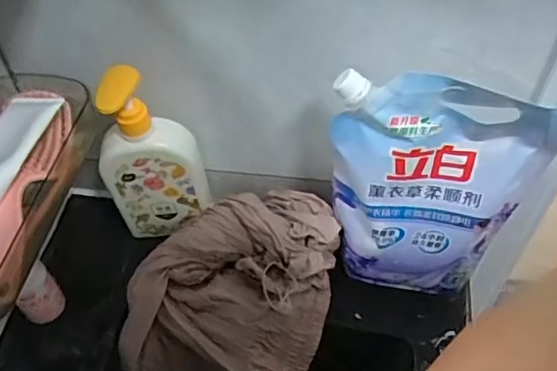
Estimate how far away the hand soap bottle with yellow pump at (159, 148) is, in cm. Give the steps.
Edge pixels: (107, 69), (187, 217)
Actual span ≈ 17.6 cm
Span in the image = sqrt((187 - 107)^2 + (217 - 69)^2) = 168 px
Focal length ≈ 560 px
Distance = focal length * actual span / span in the image = 560 * 17.6 / 168 = 58.7 cm
